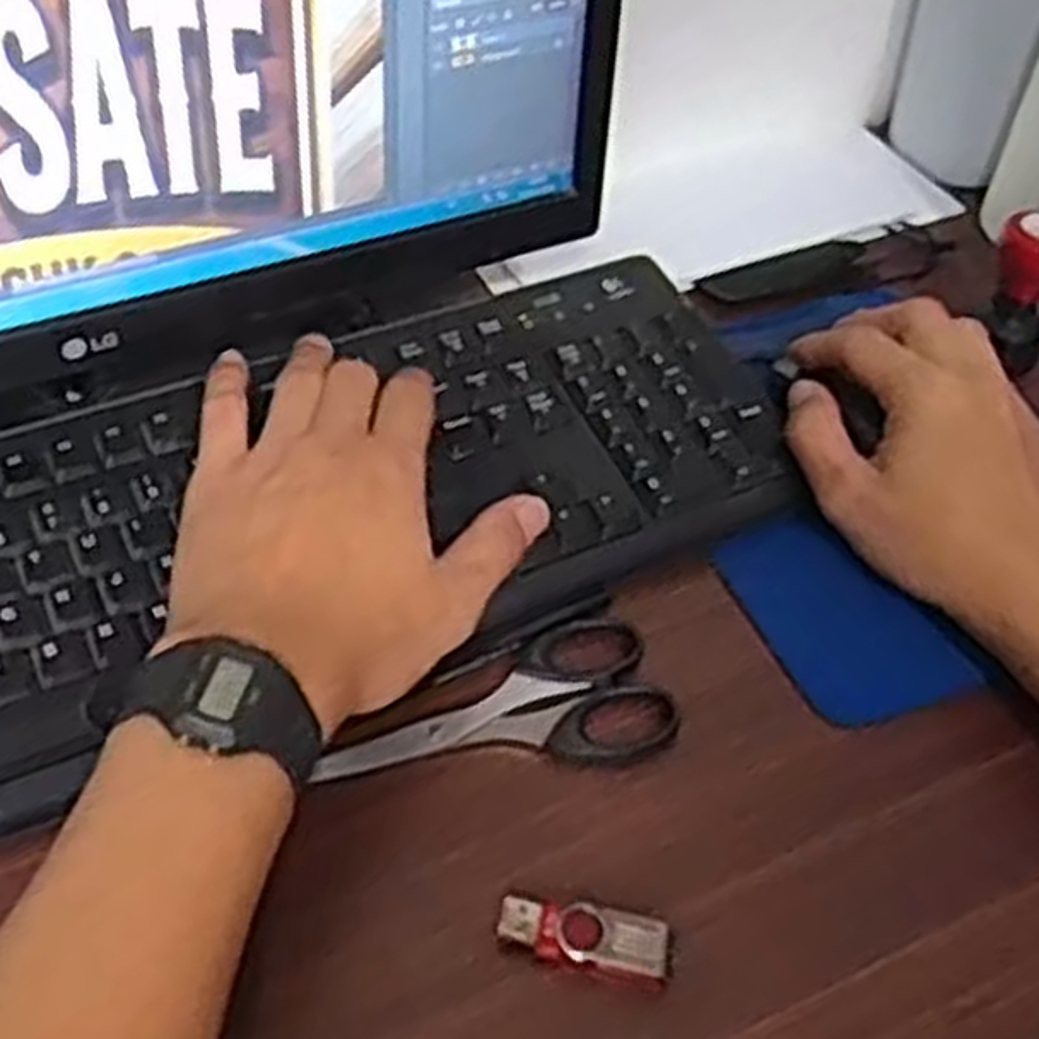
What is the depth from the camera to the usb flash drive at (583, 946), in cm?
41.7
